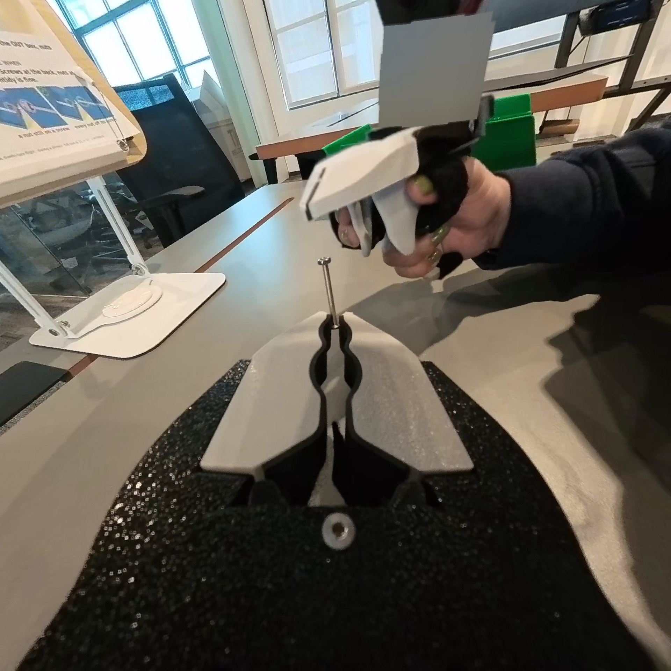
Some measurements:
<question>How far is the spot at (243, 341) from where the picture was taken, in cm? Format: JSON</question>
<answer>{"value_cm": 28.0}</answer>
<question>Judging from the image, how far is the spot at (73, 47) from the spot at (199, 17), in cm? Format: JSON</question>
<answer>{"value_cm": 426.6}</answer>
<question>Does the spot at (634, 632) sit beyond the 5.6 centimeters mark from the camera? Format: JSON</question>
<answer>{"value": true}</answer>
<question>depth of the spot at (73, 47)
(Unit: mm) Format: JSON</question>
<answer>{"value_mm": 328}</answer>
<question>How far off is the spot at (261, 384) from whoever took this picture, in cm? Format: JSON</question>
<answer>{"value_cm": 8.6}</answer>
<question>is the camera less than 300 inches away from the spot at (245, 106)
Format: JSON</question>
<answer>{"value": true}</answer>
